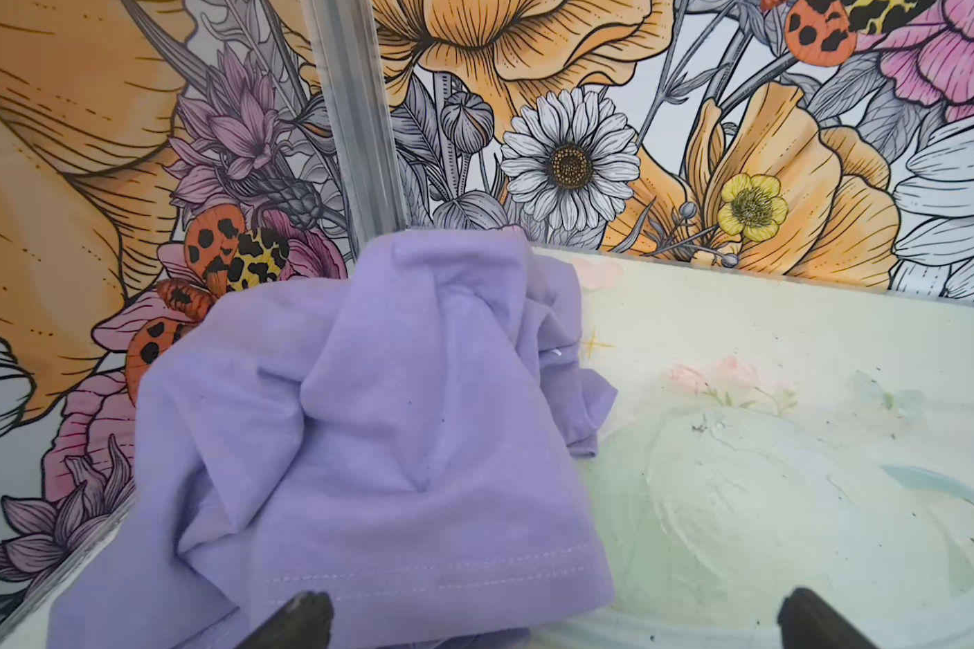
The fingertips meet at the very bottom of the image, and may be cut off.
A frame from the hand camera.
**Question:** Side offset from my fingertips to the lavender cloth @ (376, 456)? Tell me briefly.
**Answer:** My estimate is 6.2 cm left.

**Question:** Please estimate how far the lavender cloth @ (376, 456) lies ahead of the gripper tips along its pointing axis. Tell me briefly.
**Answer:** Still 7.2 cm.

